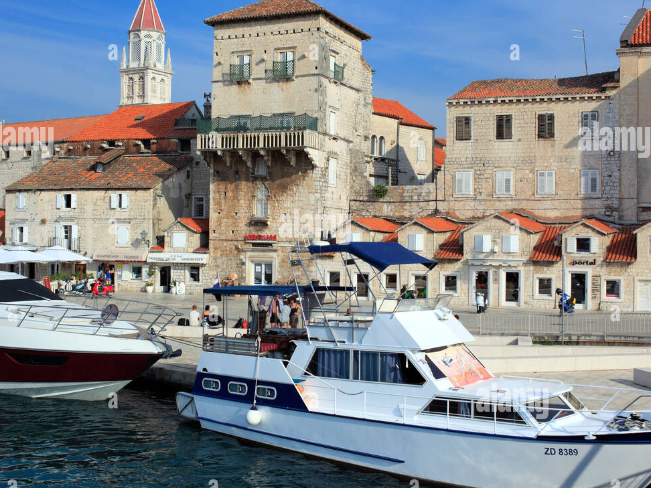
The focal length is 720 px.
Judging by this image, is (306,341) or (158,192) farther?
(158,192)

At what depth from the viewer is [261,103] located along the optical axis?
40804 mm

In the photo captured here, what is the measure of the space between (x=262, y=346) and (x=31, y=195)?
35414mm

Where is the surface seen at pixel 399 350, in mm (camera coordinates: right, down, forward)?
(1464, 2108, 14320)

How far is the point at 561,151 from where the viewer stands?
39111 millimetres

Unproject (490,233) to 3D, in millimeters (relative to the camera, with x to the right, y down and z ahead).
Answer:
(8053, -519, 35485)

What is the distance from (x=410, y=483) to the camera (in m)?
13.6

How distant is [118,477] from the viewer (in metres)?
13.8

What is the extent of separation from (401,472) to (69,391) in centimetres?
1029

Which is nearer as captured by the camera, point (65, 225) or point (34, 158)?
point (65, 225)

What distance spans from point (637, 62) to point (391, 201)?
14676 mm

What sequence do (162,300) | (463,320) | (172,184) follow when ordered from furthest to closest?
(172,184)
(162,300)
(463,320)

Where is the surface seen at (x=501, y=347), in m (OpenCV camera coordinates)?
(5.28, 3.12, 21.79)

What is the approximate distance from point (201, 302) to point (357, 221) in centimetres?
933

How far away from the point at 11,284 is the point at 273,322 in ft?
31.4

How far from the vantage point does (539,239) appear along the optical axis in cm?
3583

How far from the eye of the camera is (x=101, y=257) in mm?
43733

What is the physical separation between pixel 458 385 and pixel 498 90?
29212 mm

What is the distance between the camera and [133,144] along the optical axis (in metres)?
48.6

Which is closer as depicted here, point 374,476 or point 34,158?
point 374,476

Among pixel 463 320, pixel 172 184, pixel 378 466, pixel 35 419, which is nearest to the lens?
pixel 378 466

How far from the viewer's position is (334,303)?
17.8 m

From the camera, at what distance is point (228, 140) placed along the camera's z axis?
4052 cm
